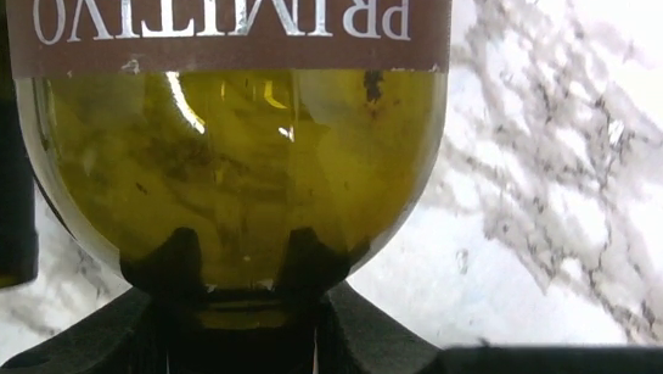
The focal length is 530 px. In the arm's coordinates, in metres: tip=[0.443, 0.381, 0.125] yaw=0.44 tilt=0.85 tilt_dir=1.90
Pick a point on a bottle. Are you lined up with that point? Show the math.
Bottle: pixel (229, 18)
Spot straight below the gripper: (250, 256)
Offset right in the picture ≈ -0.009 m
Offset up in the picture ≈ 0.044 m
Picture right, in the arm's axes = (cos(yaw), sin(yaw)) = (cos(0.44), sin(0.44)) = (0.905, 0.426)
Picture up, in the arm's axes = (-sin(yaw), cos(yaw)) = (-0.426, 0.905)
Move = offset right * picture right + offset up * picture up = -0.009 * (0.905, 0.426) + 0.044 * (-0.426, 0.905) = (-0.027, 0.036) m
Target = tip + move = (0.443, 0.381) + (-0.027, 0.036) = (0.416, 0.417) m
Length of the move = sqrt((-0.027)^2 + 0.036^2) = 0.045 m
Lined up (within 0.02 m)? 0.045 >= 0.02, so no
